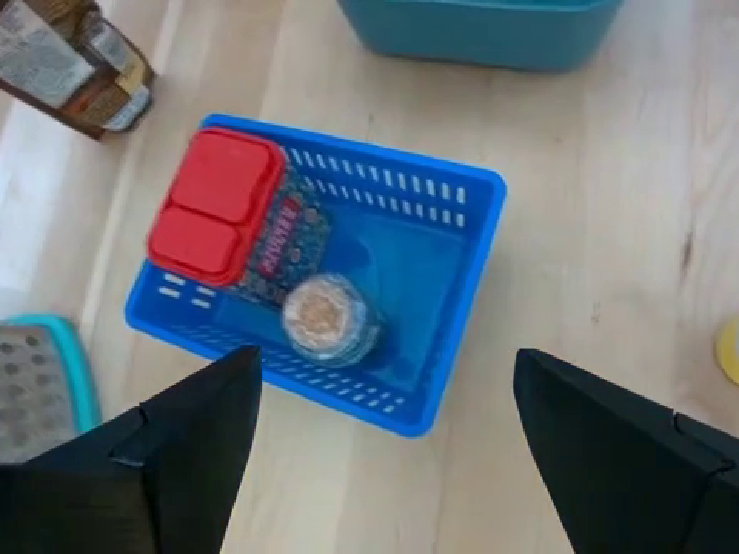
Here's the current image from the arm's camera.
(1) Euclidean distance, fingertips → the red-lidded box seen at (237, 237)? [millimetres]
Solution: 109 mm.
